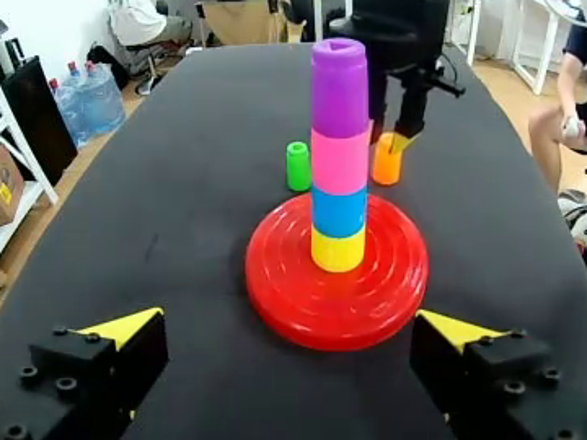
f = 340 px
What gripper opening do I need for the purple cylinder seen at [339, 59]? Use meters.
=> 0.033
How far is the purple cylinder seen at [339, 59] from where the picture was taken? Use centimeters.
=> 17.8
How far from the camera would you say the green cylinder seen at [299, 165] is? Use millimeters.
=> 382
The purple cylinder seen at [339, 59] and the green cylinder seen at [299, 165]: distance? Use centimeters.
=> 21.0
